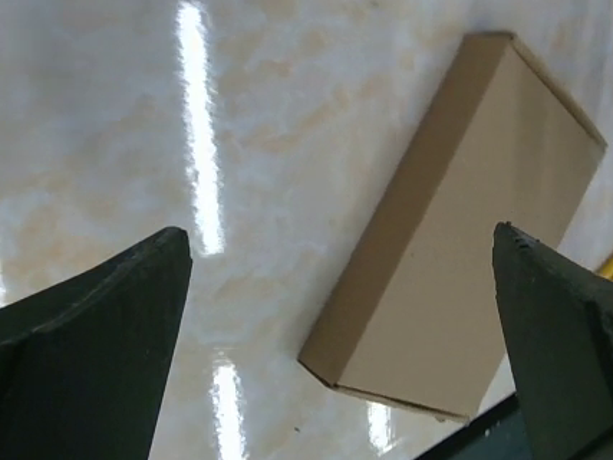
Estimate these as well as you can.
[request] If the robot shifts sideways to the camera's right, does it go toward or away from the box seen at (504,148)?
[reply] toward
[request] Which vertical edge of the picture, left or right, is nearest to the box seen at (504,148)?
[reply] right
